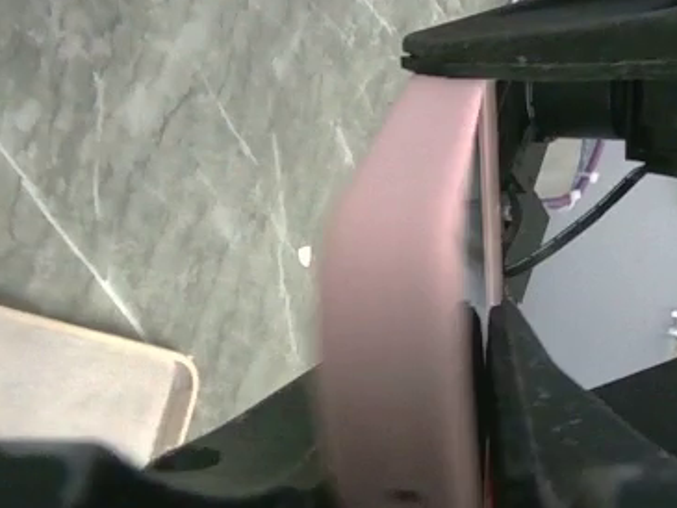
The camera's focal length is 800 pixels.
Input: Is pixel column 140, row 240 nearer to the point the photo was taken from than the pink case seen at column 405, row 306?
A: No
B: Yes
Output: A: No
Input: Is pixel column 345, row 99 nearer to the point the photo was taken from than pixel column 401, row 399?
A: Yes
B: No
Output: B: No
Input: Is pixel column 193, row 212 nearer to the point the photo was taken from than pixel column 6, row 165?
A: Yes
B: No
Output: B: No
Input: Is pixel column 327, row 416 nearer to the point the photo was taken from than pixel column 269, row 125?
A: No
B: Yes
Output: B: Yes
Input: How far is the pink case seen at column 405, row 306 away from pixel column 401, row 399?
Output: 8 mm
